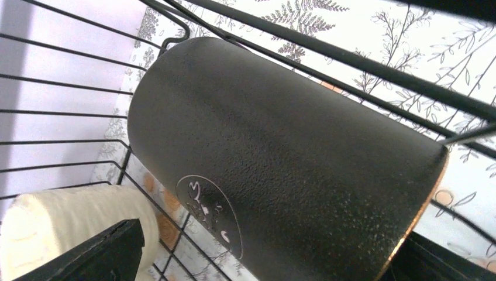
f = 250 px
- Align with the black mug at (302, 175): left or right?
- right
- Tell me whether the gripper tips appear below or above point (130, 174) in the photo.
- below
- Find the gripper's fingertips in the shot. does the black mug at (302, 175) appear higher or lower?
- higher
